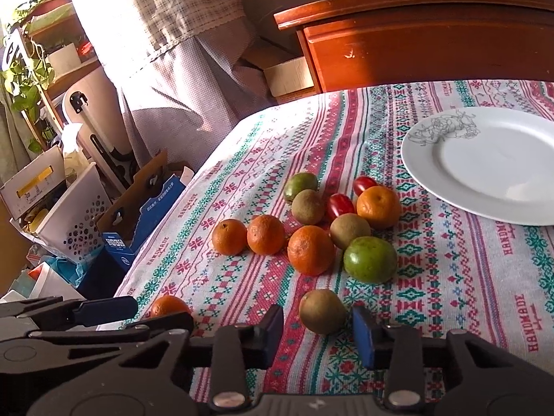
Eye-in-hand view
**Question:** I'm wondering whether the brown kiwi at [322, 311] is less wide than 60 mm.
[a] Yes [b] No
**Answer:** a

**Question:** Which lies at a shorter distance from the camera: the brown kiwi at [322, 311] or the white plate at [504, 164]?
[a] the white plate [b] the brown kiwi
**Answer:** b

